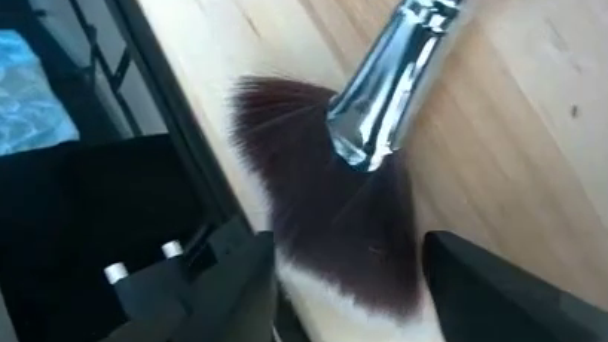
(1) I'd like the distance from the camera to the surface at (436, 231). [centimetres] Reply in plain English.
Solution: Somewhere near 10.5 cm.
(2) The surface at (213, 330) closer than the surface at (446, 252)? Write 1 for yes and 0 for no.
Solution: 1
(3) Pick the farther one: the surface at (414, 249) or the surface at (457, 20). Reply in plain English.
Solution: The surface at (414, 249) sits farther back.
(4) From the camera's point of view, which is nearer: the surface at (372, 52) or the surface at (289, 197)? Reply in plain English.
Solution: Should be the surface at (372, 52).
